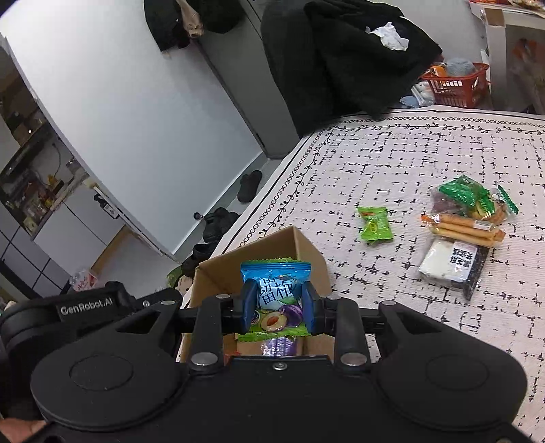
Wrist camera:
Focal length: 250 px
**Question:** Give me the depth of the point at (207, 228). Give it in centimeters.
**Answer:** 130.1

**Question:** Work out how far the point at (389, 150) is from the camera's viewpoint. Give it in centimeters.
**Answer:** 41.4

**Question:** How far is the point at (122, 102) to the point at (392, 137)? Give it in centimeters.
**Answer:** 121.0

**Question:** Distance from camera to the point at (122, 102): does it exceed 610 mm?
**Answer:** Yes.

